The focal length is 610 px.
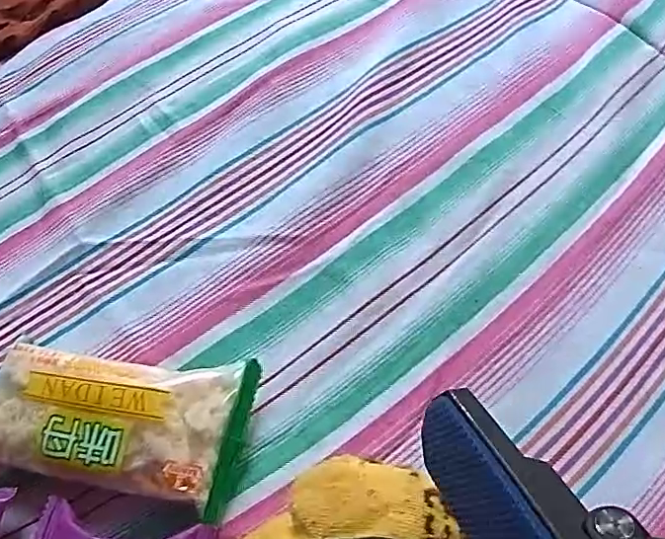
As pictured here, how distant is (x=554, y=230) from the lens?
252 mm

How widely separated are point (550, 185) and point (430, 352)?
10.0 centimetres

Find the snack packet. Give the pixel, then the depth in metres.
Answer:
(108,436), 0.193 metres

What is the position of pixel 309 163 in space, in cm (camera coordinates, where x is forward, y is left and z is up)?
(28.5, 1.0, 5.0)

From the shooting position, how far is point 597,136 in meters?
0.279

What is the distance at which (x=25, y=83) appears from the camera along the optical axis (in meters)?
0.345

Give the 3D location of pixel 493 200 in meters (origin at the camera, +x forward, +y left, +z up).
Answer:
(0.263, -0.072, 0.028)

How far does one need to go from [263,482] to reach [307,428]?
0.025m

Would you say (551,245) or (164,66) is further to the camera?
(164,66)

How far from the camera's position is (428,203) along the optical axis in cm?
26.5

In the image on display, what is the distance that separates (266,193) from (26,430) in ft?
0.486

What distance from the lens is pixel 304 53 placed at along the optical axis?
0.331 m

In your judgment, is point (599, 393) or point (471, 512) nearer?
point (471, 512)

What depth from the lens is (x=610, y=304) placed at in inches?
8.99

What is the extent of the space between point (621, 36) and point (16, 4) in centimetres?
47.1

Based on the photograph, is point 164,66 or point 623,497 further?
point 164,66

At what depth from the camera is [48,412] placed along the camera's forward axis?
199mm

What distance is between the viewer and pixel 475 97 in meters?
0.300
